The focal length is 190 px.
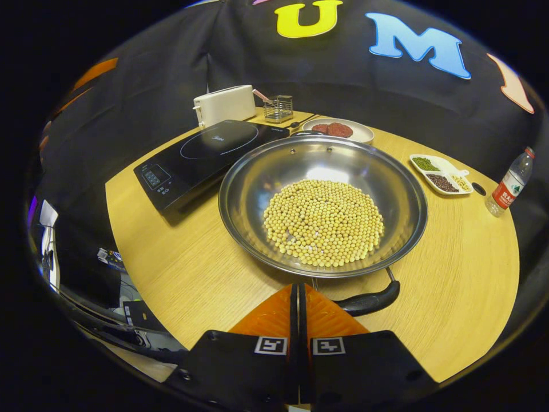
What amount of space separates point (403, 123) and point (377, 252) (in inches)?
23.26

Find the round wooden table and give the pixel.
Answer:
(464, 275)

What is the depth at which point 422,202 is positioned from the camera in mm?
181

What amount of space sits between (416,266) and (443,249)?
74 mm

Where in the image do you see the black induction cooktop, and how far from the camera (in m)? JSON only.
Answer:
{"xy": [207, 154], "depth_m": 0.353}

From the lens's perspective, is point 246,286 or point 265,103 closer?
point 246,286

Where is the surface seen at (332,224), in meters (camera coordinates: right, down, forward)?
(0.082, 0.029, 0.248)

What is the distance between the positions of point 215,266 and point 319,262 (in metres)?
0.14

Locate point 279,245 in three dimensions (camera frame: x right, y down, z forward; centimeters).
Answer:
(0.6, 5.8, 23.5)

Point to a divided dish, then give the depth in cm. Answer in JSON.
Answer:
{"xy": [441, 174], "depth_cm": 30.3}

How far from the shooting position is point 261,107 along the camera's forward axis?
2.617 feet

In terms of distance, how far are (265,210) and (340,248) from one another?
0.415 feet

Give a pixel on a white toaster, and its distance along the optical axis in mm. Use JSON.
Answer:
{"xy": [223, 104], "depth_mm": 518}

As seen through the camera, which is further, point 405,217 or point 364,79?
point 364,79

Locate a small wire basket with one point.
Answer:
(279, 108)

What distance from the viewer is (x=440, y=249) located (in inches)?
7.72

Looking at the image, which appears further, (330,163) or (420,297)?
(330,163)

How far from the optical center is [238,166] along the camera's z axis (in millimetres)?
265

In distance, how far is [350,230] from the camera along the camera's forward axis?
0.23m

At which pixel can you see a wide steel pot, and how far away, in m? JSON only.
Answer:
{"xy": [275, 171], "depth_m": 0.307}

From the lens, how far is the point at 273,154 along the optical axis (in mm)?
302

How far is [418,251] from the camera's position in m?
0.20

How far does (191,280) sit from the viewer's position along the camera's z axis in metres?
0.21
